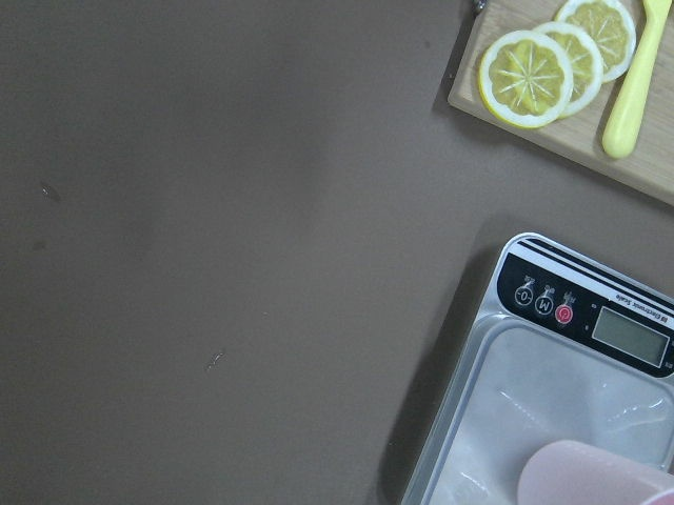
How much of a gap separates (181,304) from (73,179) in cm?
9.1

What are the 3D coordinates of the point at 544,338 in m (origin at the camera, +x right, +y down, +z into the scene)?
(0.118, 0.047, 0.279)

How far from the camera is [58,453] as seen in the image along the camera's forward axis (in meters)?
0.268

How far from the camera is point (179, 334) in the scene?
0.279 meters

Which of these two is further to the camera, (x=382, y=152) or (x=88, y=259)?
(x=382, y=152)

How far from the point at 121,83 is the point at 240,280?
129 millimetres

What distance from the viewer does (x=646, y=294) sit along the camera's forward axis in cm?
31.0

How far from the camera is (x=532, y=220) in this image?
0.318 m

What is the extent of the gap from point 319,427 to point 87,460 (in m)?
0.130

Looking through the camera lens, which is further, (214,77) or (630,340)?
(630,340)

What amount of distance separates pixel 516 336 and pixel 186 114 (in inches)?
8.89

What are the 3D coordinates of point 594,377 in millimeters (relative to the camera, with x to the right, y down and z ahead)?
(149, 71, 284)

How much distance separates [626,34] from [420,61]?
0.436ft

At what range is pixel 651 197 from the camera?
0.335 metres

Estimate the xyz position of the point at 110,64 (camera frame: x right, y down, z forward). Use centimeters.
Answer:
(-12.7, -10.6, 27.2)

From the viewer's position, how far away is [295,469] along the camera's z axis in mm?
291

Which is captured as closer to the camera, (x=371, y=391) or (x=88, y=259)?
(x=88, y=259)

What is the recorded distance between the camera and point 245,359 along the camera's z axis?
0.286 metres

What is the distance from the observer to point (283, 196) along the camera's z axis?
29.0 cm

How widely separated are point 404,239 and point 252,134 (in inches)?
4.38

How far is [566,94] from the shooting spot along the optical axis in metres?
0.293
